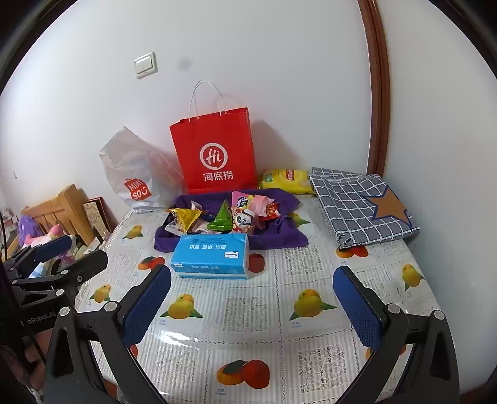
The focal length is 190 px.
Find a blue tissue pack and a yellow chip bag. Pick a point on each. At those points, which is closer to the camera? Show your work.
Blue tissue pack: pixel (199, 255), depth ≈ 35.9 cm
Yellow chip bag: pixel (294, 181), depth ≈ 59.3 cm
Compare the depths: 35.9 < 59.3
Closer: blue tissue pack
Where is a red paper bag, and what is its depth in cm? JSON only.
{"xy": [214, 148], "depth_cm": 51.3}
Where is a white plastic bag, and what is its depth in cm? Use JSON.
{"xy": [140, 174], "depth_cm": 50.7}
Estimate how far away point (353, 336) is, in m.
0.238
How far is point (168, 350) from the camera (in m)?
0.250
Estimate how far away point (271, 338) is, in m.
0.263
